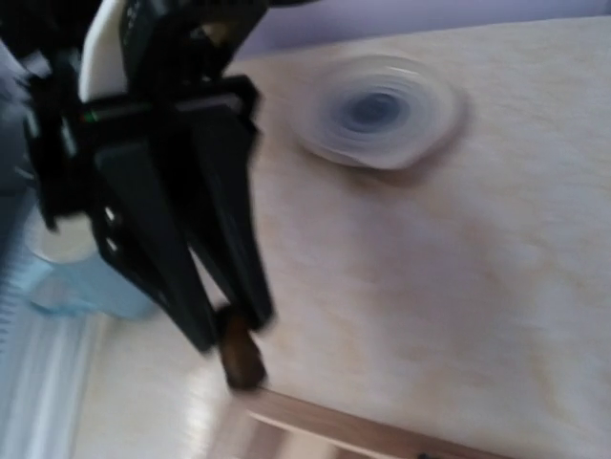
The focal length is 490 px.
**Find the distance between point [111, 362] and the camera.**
15.8 inches

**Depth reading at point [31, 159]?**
6.7 inches

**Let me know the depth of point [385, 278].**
16.0 inches

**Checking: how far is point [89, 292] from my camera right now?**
14.6 inches

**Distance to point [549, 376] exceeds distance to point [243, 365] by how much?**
6.8 inches

